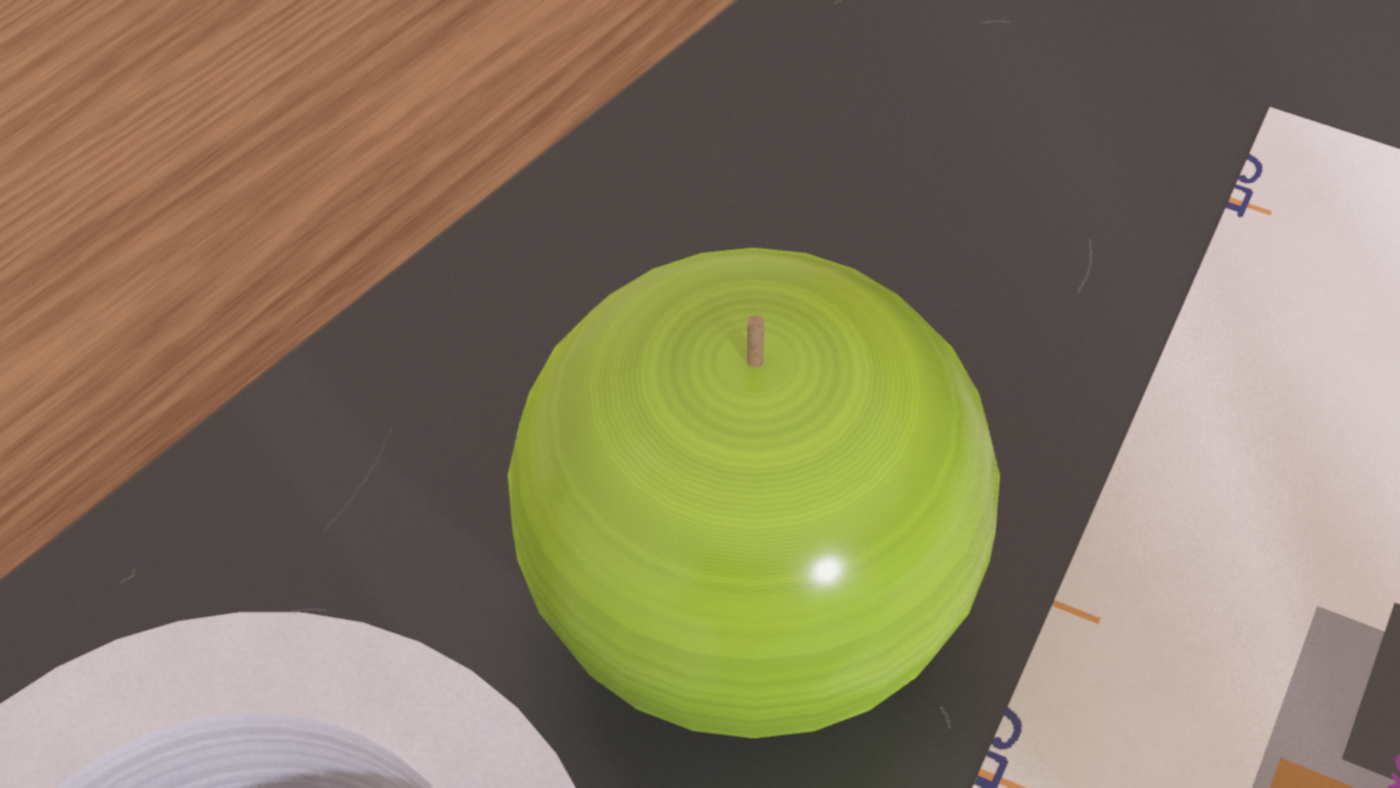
the surface at (686,282) camera depth (centimetres) ... 34.2
camera range gap the surface at (983,147) over the surface at (239,673) (centimetres) ... 12.1
farther of the surface at (947,269) and the surface at (936,591) ... surface at (947,269)
